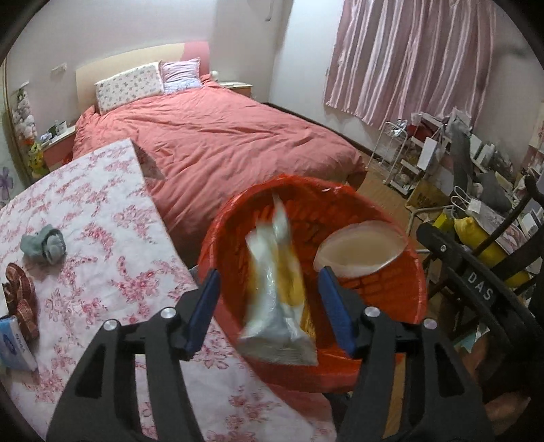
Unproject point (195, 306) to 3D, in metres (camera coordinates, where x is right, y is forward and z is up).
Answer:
(-0.031, 0.076, -0.034)

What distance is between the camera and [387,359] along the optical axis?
0.152 feet

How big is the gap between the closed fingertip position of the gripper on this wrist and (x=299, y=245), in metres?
0.25

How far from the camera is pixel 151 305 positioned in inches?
5.59

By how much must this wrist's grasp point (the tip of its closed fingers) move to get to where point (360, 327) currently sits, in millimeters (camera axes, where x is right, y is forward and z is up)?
(33, -65, -4)

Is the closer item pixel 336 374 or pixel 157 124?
pixel 336 374

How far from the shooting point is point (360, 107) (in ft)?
6.18

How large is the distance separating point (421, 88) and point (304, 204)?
208.7 cm

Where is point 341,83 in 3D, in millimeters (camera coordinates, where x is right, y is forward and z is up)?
(787, 1885, 1560)

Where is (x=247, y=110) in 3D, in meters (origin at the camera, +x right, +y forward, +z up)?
(-0.158, 1.253, 0.746)

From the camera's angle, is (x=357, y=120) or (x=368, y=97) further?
(x=357, y=120)

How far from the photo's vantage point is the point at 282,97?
2.61 meters

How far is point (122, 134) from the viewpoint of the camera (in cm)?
90.4

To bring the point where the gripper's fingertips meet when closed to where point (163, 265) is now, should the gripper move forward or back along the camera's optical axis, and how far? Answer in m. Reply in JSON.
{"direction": "forward", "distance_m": 0.040}

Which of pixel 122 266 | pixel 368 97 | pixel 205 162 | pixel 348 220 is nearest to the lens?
pixel 122 266

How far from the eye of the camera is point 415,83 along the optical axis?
1300mm

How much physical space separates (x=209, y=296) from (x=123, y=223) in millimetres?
181

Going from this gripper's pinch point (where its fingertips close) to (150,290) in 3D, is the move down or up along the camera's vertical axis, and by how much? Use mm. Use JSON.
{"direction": "down", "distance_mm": 24}

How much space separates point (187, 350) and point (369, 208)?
29.5cm

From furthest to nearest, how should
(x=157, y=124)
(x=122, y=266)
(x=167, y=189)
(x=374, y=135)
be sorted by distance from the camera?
(x=374, y=135) → (x=157, y=124) → (x=167, y=189) → (x=122, y=266)

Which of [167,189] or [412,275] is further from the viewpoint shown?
[167,189]

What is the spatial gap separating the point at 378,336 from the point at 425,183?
1.78 meters

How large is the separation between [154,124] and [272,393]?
136.1 cm

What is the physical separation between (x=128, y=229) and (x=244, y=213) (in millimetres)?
145

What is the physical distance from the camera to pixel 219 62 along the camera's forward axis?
6.241 ft

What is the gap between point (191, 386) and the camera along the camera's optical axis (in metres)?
0.10

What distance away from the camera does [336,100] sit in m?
2.06
